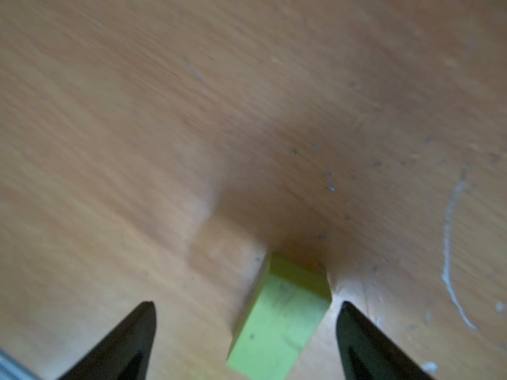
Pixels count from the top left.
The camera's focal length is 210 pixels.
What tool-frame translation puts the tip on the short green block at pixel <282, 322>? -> 1.9 cm right, then 0.6 cm down, then 0.0 cm back
